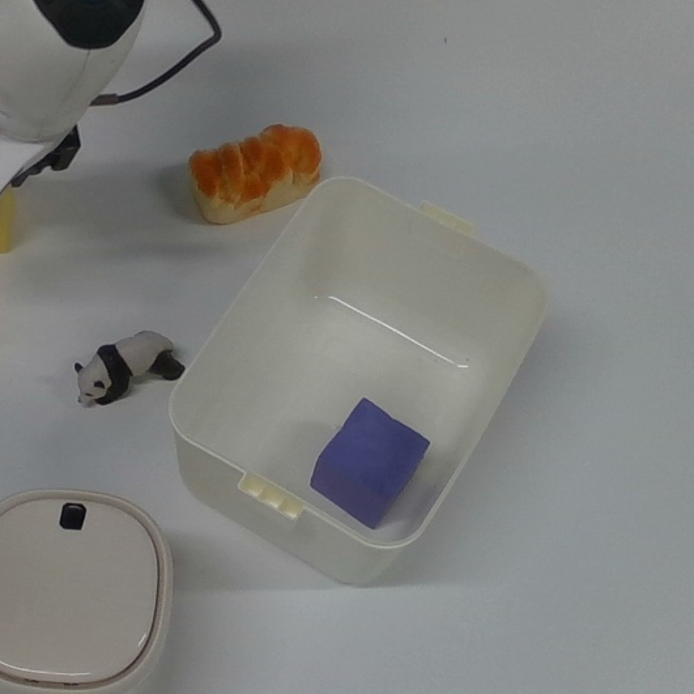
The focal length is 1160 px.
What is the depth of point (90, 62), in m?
0.64
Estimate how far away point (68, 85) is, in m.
0.66
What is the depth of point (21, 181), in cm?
94.6
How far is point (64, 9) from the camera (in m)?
0.62
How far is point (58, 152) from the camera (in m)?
0.88
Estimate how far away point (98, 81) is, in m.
0.67
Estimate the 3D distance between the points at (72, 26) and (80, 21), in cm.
0.5
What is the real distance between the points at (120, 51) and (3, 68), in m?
0.07
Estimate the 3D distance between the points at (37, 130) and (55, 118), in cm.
1.6
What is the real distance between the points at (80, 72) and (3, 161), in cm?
11.3
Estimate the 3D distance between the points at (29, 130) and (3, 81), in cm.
5.5
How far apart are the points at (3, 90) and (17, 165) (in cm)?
6.8
